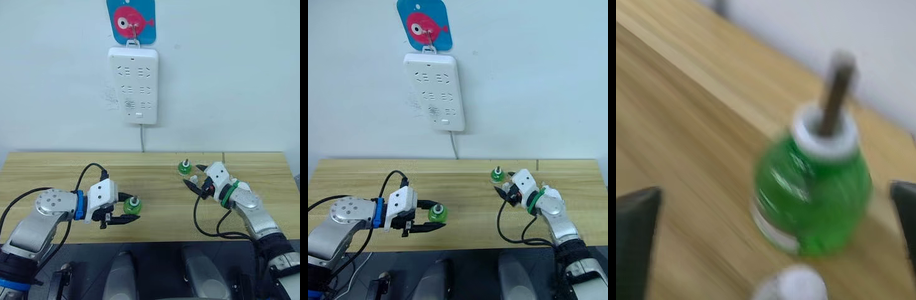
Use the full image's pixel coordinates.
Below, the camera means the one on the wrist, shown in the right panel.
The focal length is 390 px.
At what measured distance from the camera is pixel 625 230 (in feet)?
0.241

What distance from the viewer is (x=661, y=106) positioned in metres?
0.241

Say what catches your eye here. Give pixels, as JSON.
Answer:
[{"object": "cap", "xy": [803, 287]}, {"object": "standing bottle", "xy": [813, 187]}]

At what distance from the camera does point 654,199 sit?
0.307 feet

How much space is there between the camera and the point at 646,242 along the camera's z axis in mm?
85

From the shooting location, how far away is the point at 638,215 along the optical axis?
0.081 m

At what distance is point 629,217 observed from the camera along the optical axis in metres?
0.077
